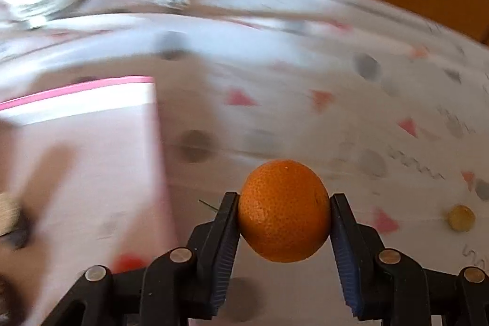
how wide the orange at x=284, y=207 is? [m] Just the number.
0.034
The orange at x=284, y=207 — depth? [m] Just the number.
0.096
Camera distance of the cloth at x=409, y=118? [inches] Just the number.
11.8
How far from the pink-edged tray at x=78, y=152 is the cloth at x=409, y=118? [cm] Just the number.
32.4
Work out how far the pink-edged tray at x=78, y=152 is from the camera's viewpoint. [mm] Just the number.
186
